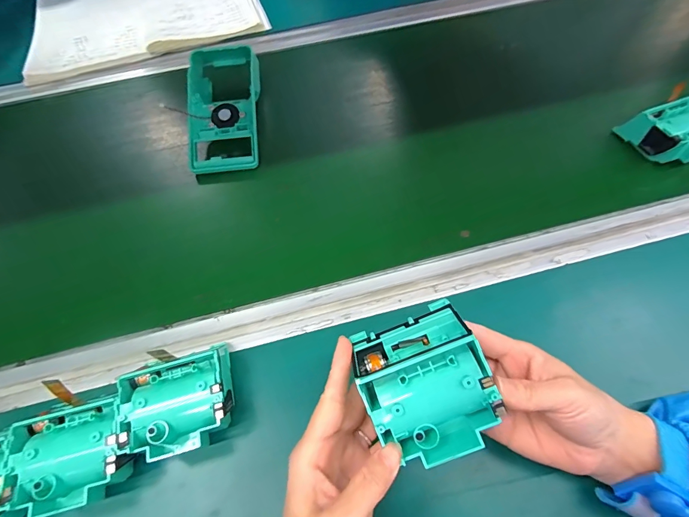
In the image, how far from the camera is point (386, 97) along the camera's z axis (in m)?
0.785

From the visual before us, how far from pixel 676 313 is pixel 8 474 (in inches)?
48.05

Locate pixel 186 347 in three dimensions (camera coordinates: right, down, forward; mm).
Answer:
(-138, 78, 326)

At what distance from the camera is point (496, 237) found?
0.782m

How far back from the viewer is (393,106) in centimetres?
79.0

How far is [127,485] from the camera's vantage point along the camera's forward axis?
0.272m

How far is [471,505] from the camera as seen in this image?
297 mm

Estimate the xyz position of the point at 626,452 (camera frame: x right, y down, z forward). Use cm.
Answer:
(17.6, 12.1, 23.3)

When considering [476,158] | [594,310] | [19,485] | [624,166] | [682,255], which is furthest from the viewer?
[594,310]

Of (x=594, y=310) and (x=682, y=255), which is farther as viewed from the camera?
(x=594, y=310)

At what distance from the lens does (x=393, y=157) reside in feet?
2.744

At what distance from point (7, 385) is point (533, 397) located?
0.414m

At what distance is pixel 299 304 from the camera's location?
0.346m

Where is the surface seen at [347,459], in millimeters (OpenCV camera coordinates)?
(2, 127, 235)

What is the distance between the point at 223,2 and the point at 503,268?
613mm

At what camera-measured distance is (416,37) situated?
2.372 ft

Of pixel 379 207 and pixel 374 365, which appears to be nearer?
pixel 374 365

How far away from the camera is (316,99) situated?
794 millimetres

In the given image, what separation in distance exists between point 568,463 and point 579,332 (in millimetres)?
913

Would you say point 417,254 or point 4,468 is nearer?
point 4,468

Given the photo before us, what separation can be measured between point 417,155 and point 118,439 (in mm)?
733

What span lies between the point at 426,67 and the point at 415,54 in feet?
0.108

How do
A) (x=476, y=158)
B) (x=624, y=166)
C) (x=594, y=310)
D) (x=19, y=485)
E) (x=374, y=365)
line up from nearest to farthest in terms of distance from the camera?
(x=374, y=365)
(x=19, y=485)
(x=624, y=166)
(x=476, y=158)
(x=594, y=310)
